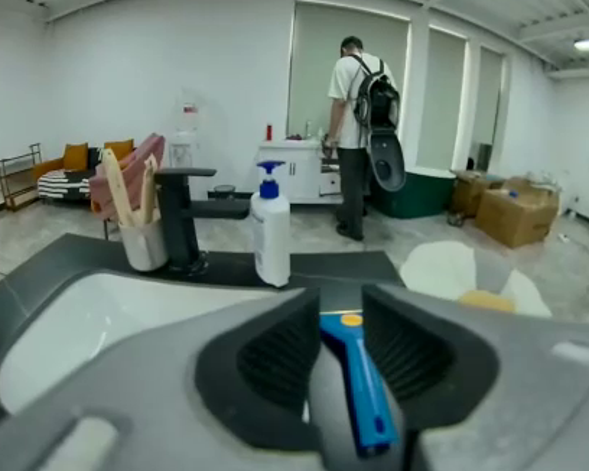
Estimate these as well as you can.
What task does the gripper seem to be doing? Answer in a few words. Handling a blue tool near a sink
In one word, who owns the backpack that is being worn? Unknown
Looking at this photo, what's the depth of the person near (361, 133) (metres)? Answer in a sentence. The depth of the person near (361, 133) is 1.44 m.
How distant is the spot at pixel (233, 233) from the person near (361, 133) (metres)? Answer in a sentence. The person near (361, 133) and the spot at pixel (233, 233) sit about 1.39 m from each other.
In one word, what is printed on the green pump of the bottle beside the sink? Blue (the pump is blue, not green)
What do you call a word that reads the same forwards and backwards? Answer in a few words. A palindrome
